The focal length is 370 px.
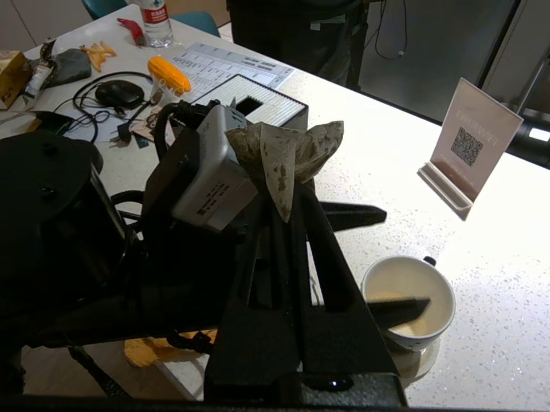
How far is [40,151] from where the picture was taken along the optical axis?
15.6 cm

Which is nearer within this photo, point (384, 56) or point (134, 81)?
point (134, 81)

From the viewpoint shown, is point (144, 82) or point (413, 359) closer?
point (413, 359)

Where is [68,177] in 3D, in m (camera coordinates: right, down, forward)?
(-0.088, -0.012, 0.151)

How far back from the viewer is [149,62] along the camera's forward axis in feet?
2.625

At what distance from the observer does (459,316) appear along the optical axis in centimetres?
45.6

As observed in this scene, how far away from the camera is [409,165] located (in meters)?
0.622

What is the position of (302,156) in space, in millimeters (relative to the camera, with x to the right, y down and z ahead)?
(9, -16, 118)

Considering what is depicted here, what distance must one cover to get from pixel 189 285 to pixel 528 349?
1.391ft

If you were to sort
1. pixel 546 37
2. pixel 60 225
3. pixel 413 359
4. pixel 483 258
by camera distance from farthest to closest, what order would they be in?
pixel 546 37 → pixel 483 258 → pixel 413 359 → pixel 60 225

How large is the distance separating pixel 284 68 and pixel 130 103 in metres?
0.347

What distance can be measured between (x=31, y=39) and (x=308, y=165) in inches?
89.75

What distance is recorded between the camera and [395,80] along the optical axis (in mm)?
1910

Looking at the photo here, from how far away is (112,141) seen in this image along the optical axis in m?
0.698

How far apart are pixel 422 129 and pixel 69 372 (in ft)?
4.079

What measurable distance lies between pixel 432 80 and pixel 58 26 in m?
1.937

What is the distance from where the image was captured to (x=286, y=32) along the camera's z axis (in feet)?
3.209

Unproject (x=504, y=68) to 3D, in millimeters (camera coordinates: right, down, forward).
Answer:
(949, -569, 1567)

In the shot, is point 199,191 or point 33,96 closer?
point 199,191

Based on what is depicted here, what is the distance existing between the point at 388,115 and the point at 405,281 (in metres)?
0.389

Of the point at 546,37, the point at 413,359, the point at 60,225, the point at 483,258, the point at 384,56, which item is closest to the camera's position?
the point at 60,225

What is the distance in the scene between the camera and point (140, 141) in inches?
27.36

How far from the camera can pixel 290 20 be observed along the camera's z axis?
95.1cm
